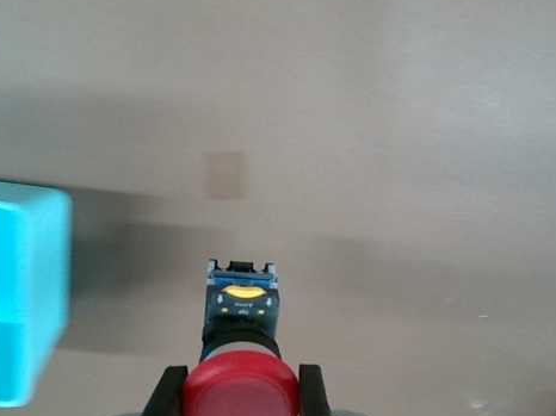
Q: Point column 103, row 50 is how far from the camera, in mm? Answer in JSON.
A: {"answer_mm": 260}
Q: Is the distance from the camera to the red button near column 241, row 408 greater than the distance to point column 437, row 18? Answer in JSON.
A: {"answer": false}
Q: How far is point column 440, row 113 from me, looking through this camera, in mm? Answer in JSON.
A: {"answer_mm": 282}
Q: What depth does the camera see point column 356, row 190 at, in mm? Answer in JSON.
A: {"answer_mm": 289}
